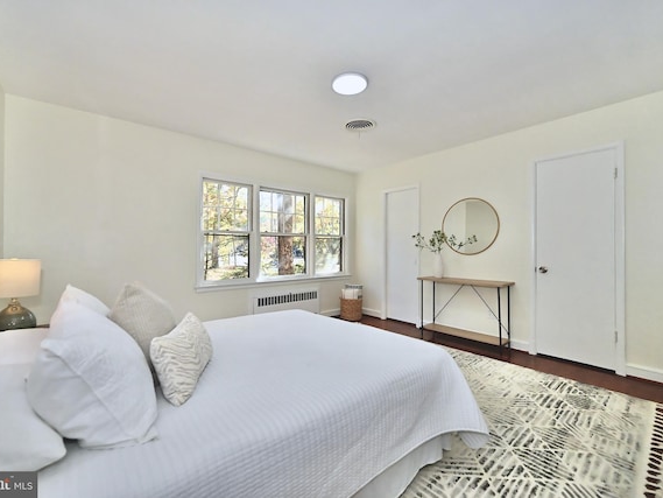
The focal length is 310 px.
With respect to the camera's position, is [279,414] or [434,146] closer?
[279,414]

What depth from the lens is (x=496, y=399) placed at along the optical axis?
7.60 ft

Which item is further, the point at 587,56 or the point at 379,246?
the point at 379,246

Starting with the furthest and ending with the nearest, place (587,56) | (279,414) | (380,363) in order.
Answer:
(587,56) > (380,363) > (279,414)

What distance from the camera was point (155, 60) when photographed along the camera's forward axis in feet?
7.09

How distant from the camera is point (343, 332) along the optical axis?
2.12m

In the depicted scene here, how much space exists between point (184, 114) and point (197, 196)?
0.95m

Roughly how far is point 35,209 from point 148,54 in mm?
1860

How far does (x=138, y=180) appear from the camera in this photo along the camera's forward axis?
10.8 ft

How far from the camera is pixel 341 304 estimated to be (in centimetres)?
487

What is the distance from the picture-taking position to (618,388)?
255 cm

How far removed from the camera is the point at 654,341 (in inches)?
106

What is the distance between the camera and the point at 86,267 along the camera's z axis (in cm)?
301

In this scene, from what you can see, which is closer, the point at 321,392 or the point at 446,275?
the point at 321,392

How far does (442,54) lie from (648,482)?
2685 millimetres

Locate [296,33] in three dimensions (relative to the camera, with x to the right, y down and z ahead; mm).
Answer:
(-218, -1345, 1911)

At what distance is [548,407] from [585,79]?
2.53m

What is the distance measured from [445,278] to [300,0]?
3321mm

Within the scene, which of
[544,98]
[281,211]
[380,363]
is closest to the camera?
[380,363]

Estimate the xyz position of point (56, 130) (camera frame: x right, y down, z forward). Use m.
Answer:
(-2.58, -1.12, 2.86)

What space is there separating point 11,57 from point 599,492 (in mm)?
4415

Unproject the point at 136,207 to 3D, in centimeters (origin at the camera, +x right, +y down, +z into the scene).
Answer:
(-208, -45, 328)

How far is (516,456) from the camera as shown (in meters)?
1.70
